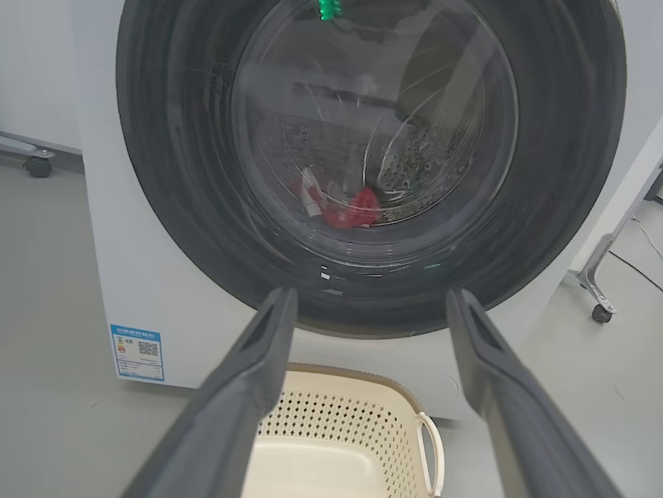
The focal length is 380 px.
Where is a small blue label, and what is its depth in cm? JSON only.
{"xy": [135, 341], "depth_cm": 51.0}
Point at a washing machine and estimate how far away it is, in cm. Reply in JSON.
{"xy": [366, 128], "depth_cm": 45.1}
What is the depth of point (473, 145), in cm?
43.3
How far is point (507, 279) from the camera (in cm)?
43.0
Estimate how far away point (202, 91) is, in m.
0.350
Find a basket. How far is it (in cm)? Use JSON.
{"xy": [338, 469], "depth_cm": 55.6}
